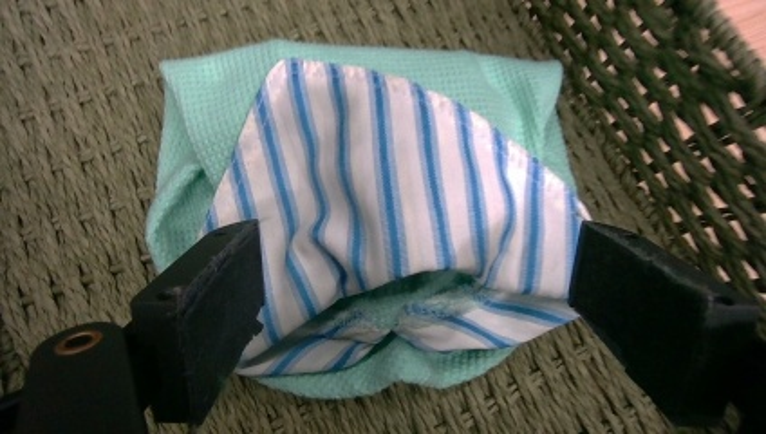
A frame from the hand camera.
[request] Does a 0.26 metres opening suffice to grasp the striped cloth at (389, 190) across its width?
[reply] yes
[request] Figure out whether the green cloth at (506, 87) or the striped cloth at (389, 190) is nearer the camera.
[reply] striped cloth
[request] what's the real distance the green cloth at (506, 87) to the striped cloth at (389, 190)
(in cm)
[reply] 7.0
